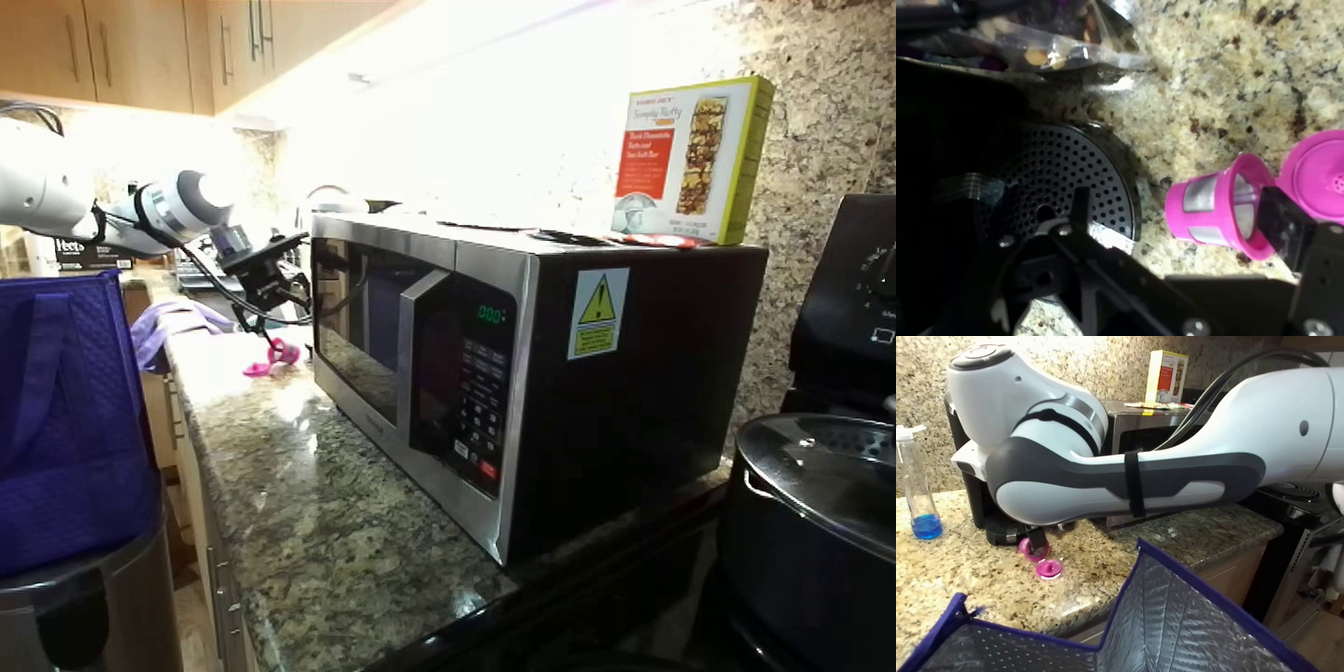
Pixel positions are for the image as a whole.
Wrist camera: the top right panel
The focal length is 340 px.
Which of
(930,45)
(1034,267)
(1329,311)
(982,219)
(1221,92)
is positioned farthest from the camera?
(982,219)

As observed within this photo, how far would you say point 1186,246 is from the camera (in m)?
0.22

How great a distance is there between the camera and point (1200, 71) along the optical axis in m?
0.20

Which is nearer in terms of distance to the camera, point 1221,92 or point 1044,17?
point 1044,17

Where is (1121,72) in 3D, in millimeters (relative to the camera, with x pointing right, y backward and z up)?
(1, -223, 62)

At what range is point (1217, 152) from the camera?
207 millimetres

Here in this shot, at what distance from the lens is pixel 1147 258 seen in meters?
0.23

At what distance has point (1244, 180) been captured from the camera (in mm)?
171

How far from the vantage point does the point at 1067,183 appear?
0.685ft

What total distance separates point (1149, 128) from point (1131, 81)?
0.03 metres

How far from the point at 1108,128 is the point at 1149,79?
42mm

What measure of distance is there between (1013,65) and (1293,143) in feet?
0.53

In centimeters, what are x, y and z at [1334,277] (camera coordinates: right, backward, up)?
(5.5, -8.9, -2.8)

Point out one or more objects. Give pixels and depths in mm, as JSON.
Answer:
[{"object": "granite bench", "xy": [1280, 92], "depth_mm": 190}]

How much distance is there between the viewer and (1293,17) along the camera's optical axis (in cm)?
18.4

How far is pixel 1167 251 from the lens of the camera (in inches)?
8.92

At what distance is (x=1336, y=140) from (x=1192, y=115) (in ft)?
0.25

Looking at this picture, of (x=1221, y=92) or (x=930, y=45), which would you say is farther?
(x=1221, y=92)
